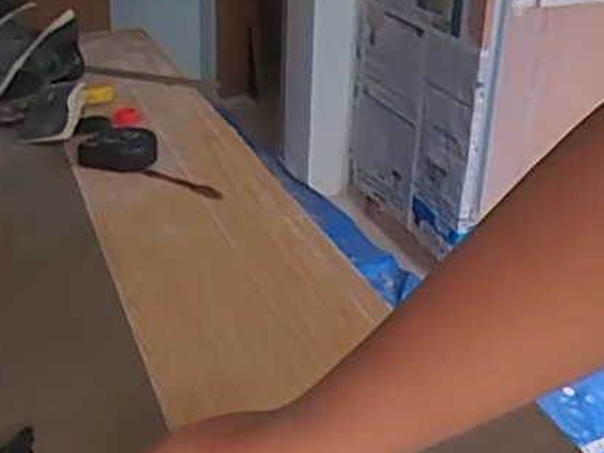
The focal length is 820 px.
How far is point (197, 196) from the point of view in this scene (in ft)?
3.240

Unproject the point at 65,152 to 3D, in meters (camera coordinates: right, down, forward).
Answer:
(-0.320, -0.100, 1.085)

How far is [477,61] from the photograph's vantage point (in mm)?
1734

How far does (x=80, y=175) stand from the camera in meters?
1.045

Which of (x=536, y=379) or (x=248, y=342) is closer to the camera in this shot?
(x=536, y=379)

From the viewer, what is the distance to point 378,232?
86.87 inches

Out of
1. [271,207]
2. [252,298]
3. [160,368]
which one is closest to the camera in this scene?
[160,368]

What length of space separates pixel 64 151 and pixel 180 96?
0.877ft

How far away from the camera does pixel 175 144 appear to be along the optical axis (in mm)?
1124

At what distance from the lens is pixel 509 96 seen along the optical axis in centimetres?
180.4

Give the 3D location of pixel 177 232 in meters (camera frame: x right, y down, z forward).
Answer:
(-0.140, 0.006, 0.910)

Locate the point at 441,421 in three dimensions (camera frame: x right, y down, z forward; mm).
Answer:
(64, 90, 393)

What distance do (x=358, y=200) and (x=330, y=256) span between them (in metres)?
1.455

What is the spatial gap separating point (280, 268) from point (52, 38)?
692 mm

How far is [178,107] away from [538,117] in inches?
37.23

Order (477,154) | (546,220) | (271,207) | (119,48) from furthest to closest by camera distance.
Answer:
1. (477,154)
2. (119,48)
3. (271,207)
4. (546,220)

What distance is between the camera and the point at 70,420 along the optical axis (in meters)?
0.635

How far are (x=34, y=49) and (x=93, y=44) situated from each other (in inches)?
12.22

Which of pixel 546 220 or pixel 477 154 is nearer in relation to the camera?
pixel 546 220

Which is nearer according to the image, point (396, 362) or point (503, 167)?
point (396, 362)

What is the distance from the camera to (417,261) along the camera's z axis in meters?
2.069

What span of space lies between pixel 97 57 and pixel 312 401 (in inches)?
50.27

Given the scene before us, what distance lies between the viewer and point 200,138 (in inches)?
45.30
